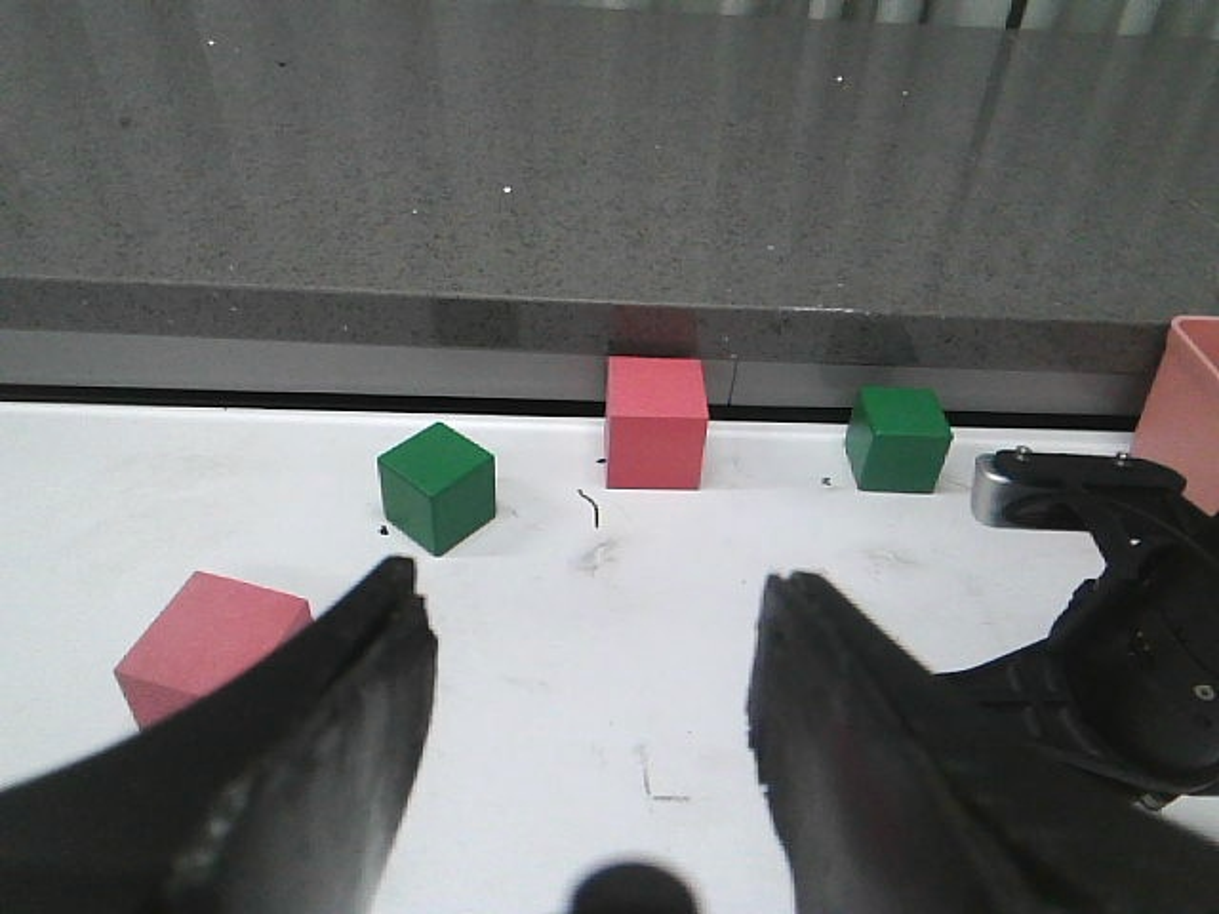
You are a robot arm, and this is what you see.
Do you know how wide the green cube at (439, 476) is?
0.075 m.
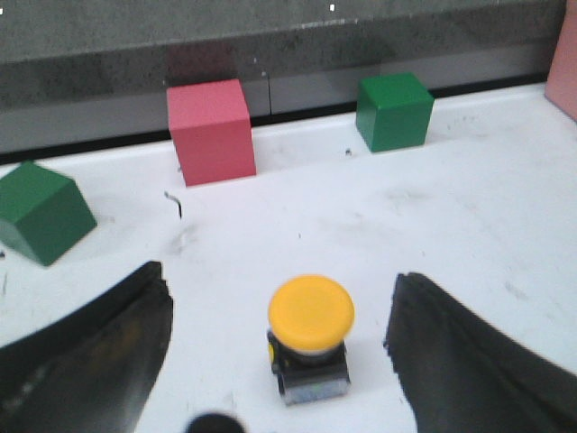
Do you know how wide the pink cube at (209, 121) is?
0.057 m.
